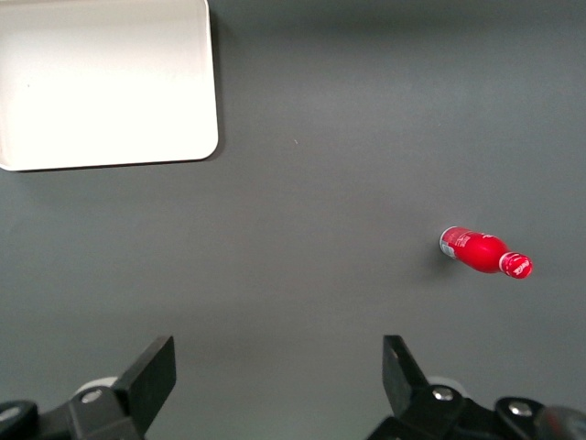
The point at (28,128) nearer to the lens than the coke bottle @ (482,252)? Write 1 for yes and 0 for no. 0
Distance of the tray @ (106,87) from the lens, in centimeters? 55.5
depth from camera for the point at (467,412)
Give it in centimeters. 9.0
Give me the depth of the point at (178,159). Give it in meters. 0.565
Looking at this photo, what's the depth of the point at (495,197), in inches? 22.4
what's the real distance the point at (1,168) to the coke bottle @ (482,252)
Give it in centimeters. 73.9
